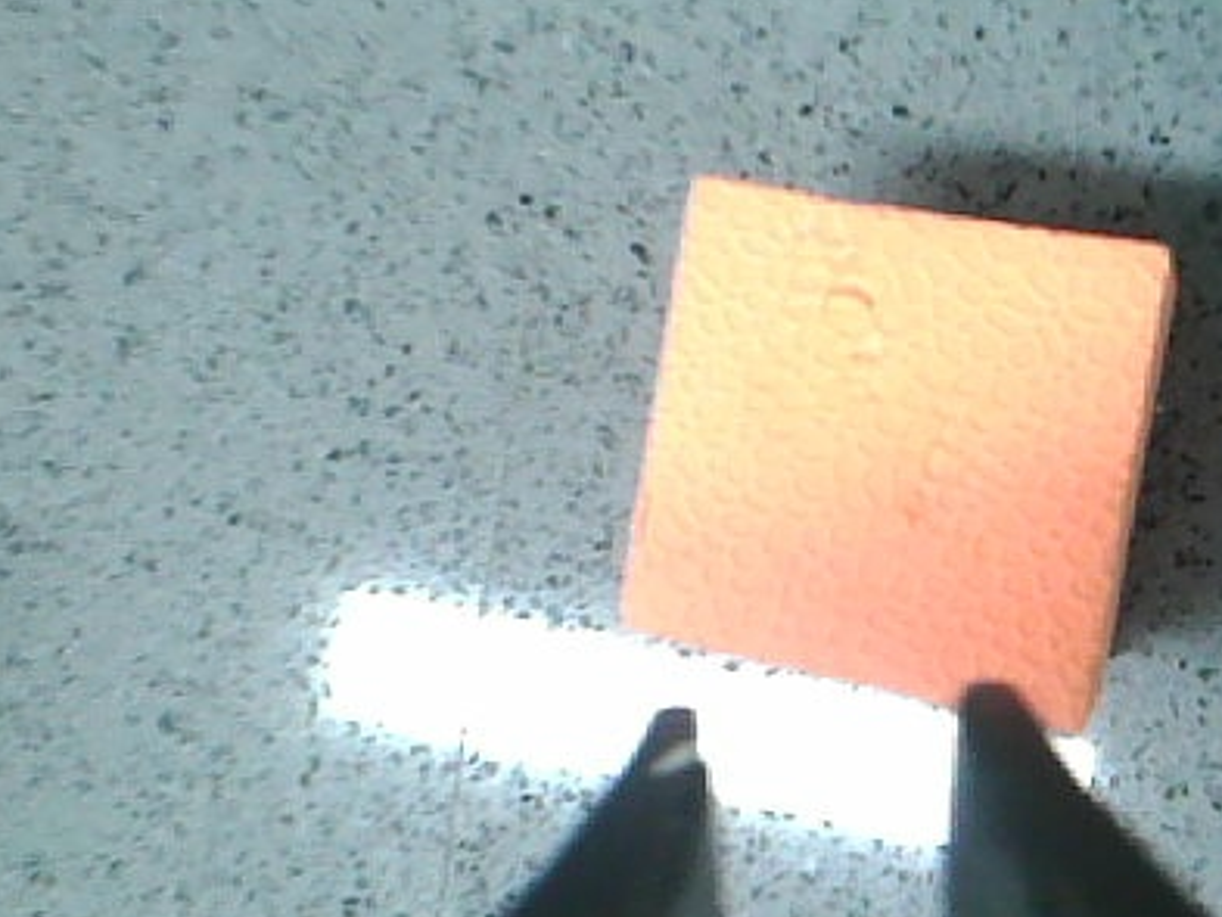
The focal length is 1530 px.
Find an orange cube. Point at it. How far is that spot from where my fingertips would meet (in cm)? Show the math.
Where the fingertips would meet: at (862, 812), depth ~ 11.7 cm
Orange cube: at (906, 396), depth ~ 18.5 cm
Ahead = object depth - fingertip depth = 18.5 - 11.7 = 6.8 cm
Right of the fingertips ~ 0.7 cm
Down from the fingertips ~ -3.2 cm
Distance = sqrt(ahead**2 + right**2 + down**2) = sqrt(6.8**2 + 0.7**2 + (-3.2)**2) = 7.5 cm
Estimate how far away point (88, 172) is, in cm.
28.0
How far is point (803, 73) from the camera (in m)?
0.25
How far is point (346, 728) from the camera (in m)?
0.27
